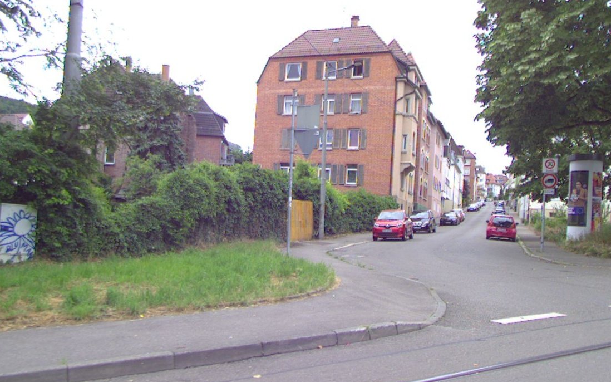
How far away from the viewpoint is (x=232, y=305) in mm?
7608

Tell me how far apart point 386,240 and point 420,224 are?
14.2 m

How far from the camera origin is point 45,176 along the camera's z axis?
441 inches

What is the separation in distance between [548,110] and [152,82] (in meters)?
16.1

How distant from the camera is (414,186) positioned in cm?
5805

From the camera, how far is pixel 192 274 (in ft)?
29.7

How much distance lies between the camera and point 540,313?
8.43 m

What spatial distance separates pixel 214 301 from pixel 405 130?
4152 centimetres

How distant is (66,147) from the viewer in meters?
11.7

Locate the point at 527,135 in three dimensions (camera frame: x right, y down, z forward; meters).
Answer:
(9.07, -2.19, 23.25)

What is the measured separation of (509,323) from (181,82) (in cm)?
849

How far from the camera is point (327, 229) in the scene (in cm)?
2872

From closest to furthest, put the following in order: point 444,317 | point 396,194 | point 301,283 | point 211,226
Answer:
1. point 444,317
2. point 301,283
3. point 211,226
4. point 396,194

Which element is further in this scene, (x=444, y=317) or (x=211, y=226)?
(x=211, y=226)

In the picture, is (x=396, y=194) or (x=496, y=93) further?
(x=396, y=194)

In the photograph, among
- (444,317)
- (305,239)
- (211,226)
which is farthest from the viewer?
(305,239)

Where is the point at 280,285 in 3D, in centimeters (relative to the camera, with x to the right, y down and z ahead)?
(-41, 148, 885)

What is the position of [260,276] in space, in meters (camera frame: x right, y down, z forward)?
(-0.80, 1.44, 9.54)

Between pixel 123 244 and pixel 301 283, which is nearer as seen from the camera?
pixel 301 283

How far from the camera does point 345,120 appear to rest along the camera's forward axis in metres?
48.4

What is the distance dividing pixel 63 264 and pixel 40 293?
219cm

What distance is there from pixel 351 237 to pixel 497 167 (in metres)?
14.3

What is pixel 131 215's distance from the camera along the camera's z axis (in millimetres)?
13746
